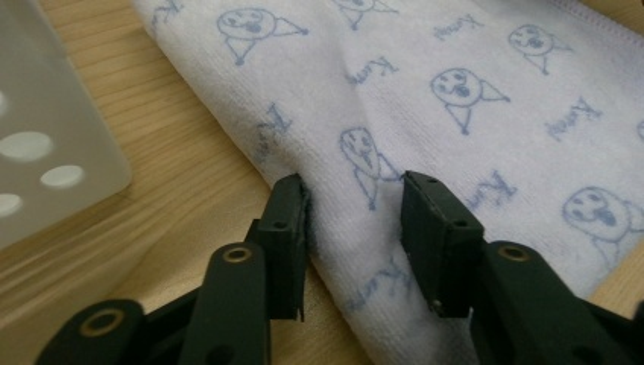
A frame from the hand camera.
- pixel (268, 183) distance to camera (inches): 4.4
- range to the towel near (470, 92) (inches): 4.5
